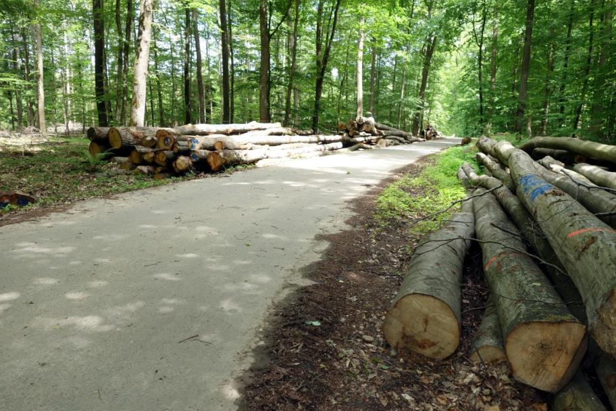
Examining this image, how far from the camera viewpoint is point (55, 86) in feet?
110

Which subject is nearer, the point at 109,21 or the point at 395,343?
the point at 395,343

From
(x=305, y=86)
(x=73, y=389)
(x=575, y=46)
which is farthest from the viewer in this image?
(x=305, y=86)

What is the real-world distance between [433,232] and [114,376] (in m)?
3.88

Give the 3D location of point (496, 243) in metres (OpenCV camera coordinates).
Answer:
(2.00, 0.40, 3.71)

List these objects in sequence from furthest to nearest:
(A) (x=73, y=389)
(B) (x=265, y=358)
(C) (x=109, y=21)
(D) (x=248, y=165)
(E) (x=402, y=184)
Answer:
1. (C) (x=109, y=21)
2. (D) (x=248, y=165)
3. (E) (x=402, y=184)
4. (B) (x=265, y=358)
5. (A) (x=73, y=389)

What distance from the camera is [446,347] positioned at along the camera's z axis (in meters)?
2.93

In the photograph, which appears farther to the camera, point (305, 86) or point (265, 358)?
point (305, 86)

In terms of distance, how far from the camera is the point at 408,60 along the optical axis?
30.5 m

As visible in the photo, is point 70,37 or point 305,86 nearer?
point 305,86

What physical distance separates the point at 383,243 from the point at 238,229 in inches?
88.7

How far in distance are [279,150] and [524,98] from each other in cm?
1342

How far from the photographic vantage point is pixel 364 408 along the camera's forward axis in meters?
2.44

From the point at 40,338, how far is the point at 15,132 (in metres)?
24.2

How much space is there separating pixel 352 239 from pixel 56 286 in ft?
12.1

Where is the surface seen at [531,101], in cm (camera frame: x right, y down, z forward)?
(1299, -600, 2036)

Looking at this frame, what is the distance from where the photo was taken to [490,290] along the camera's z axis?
12.2 ft

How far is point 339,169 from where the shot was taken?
458 inches

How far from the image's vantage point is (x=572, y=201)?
11.9ft

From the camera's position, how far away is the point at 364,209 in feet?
22.8

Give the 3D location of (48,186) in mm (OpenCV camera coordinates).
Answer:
(-6181, -456, 8458)

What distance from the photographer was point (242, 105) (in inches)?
1397

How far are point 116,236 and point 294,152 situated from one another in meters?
10.3
